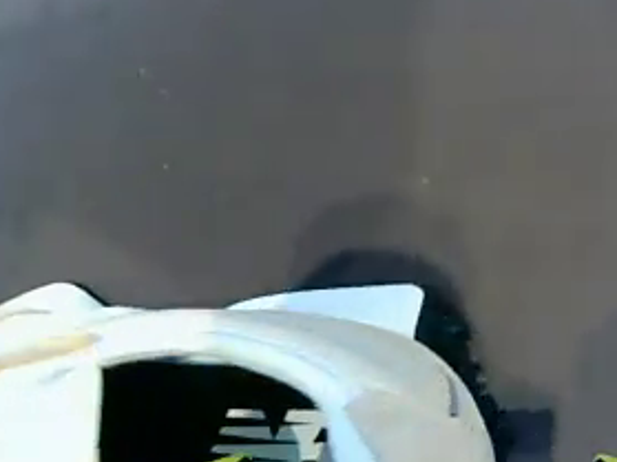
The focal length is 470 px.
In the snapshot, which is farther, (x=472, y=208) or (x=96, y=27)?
(x=96, y=27)

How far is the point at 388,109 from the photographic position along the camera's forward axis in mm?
183

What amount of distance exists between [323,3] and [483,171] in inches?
4.14

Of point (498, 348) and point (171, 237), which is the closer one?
point (498, 348)

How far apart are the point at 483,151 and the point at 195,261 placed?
0.124 metres

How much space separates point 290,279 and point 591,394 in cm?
13.1

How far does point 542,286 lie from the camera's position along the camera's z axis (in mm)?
163

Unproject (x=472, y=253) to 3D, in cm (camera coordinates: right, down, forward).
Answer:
(6.2, 0.8, 17.0)

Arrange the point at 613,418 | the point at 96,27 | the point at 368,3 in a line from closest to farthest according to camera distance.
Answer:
the point at 613,418
the point at 368,3
the point at 96,27

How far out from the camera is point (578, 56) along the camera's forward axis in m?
0.173

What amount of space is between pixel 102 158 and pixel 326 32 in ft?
0.377

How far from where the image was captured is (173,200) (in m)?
0.194

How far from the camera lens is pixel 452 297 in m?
0.169

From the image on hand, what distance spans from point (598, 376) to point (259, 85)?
0.615 feet

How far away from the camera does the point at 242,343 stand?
0.097m

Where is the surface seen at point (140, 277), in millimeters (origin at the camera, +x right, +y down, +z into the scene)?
(-74, 18, 193)

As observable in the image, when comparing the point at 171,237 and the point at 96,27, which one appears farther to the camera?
the point at 96,27

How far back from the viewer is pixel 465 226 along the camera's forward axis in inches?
6.76

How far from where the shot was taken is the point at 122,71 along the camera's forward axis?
20.9 cm

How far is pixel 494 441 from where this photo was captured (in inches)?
6.20

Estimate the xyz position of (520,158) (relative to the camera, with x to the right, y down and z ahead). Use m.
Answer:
(0.083, -0.031, 0.171)

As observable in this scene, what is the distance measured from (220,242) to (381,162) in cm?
7.2

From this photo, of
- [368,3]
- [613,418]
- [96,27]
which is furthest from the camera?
[96,27]
